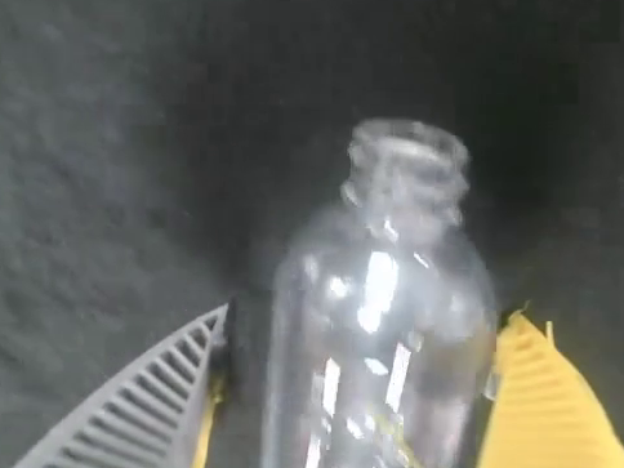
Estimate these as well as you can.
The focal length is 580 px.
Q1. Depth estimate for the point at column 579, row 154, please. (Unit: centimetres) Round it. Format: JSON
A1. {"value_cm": 13}

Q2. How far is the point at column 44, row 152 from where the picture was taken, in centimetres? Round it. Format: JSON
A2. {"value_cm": 12}

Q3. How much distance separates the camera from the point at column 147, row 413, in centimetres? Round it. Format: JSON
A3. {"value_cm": 10}

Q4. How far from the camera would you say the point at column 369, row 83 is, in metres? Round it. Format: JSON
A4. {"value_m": 0.12}

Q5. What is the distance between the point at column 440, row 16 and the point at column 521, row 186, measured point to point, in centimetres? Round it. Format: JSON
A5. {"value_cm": 4}

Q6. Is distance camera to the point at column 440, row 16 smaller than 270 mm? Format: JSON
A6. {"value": true}

